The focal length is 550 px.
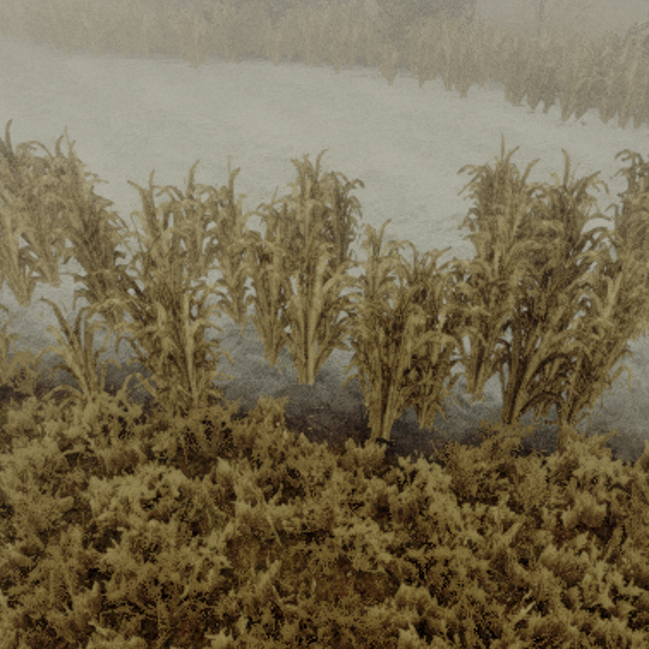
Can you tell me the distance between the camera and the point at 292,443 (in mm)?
5709

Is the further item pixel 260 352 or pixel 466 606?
pixel 260 352

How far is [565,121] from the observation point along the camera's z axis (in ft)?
52.0

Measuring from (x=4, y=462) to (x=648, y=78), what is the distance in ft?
59.8

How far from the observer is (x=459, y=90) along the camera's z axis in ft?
58.6

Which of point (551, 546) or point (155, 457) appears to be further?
point (155, 457)

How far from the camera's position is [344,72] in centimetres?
2078

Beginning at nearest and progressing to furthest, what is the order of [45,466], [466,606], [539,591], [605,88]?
[466,606], [539,591], [45,466], [605,88]

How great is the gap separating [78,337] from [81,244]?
1.78m

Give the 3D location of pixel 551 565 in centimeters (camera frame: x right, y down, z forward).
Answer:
(187, 199, 429)

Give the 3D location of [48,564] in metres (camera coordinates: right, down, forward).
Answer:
(-2.01, 1.77, 4.00)

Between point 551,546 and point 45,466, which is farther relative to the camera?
point 45,466

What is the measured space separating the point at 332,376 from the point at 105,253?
3.12 m

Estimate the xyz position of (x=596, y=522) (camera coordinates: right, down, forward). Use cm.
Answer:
(248, 181, 476)

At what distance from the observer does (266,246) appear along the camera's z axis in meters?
6.00

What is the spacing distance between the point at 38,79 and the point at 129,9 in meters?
5.21

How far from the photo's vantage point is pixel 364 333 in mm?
5118

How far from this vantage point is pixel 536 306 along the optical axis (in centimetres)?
662

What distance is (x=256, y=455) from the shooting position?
5.06m

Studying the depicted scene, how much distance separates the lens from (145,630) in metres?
4.13

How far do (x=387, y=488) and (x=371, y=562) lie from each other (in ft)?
2.10

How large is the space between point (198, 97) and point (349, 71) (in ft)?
20.1

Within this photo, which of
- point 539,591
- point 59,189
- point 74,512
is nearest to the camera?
point 539,591
